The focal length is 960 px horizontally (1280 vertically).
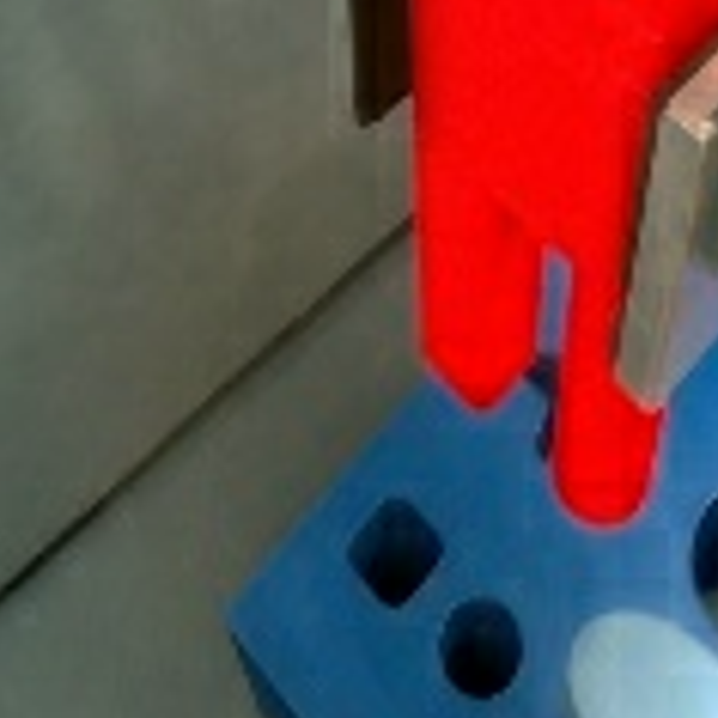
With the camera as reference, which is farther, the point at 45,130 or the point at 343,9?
the point at 45,130

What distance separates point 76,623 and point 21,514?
0.034 m

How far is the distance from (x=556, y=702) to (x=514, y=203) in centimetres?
13.4

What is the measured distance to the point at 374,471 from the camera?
0.285 meters

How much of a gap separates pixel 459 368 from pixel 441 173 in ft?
0.110

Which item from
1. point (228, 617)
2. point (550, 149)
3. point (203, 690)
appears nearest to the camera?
point (550, 149)

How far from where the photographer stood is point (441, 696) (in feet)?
0.821

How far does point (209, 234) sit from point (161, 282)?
0.022 meters

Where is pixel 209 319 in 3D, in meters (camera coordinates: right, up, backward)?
(-0.054, 0.011, -0.357)

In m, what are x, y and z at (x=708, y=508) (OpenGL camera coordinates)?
(0.102, -0.033, -0.268)

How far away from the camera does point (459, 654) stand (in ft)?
0.898

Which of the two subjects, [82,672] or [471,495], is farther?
[82,672]

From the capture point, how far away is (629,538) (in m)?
0.265

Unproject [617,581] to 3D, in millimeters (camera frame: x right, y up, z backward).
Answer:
(72, -46, -259)

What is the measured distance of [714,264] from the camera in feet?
0.382

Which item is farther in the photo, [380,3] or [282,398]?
[282,398]

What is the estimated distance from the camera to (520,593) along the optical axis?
0.261 meters

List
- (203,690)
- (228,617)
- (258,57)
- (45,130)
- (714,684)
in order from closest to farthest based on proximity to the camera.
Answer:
(714,684)
(228,617)
(203,690)
(45,130)
(258,57)

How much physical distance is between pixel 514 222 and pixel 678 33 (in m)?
0.054

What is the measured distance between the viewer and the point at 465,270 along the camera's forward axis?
6.57 inches

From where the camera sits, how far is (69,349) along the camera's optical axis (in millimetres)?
338

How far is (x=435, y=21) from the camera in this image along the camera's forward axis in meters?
0.141

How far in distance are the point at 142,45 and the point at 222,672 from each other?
0.539 feet
